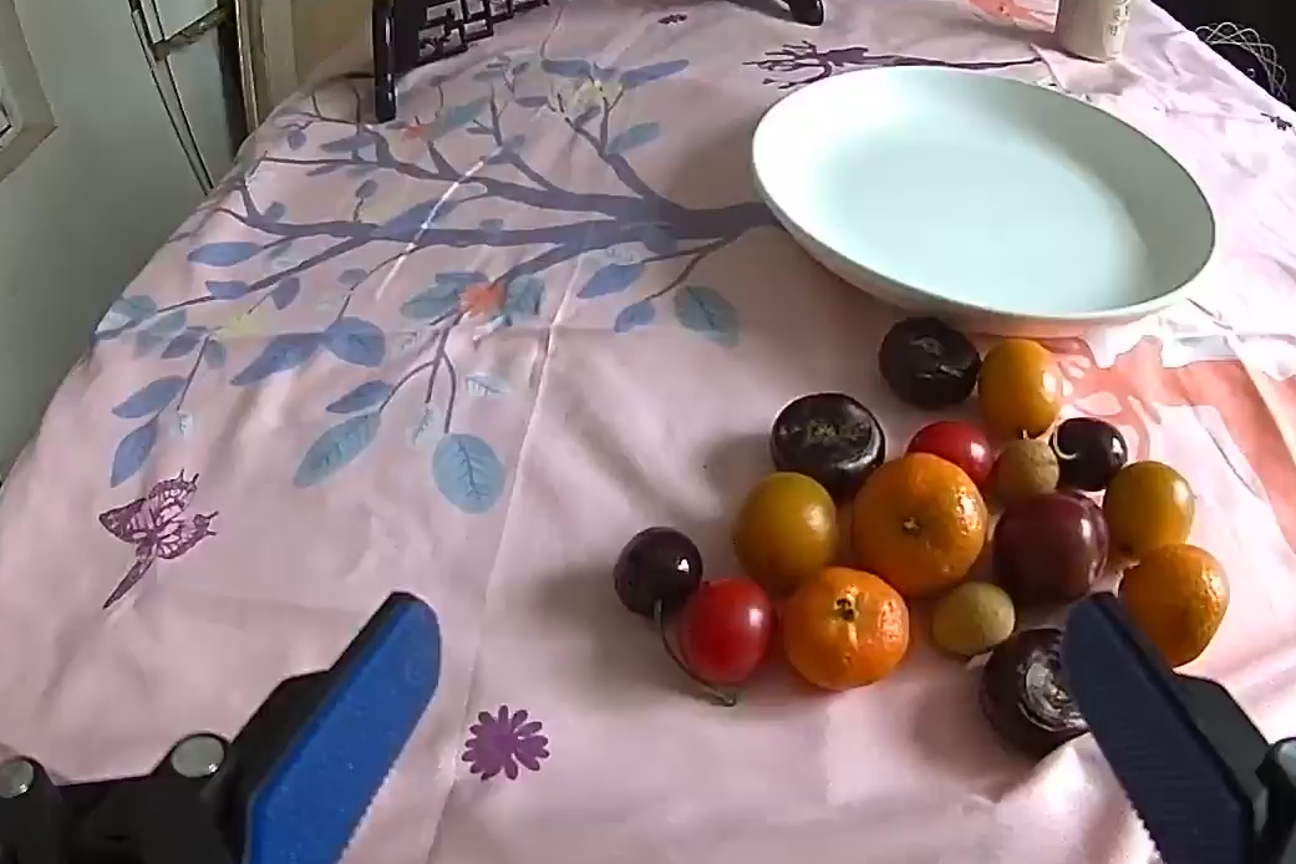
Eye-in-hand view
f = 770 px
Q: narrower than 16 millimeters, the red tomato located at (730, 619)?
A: nope
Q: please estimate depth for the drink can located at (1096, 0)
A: 546 millimeters
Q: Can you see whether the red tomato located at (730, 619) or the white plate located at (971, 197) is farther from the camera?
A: the white plate
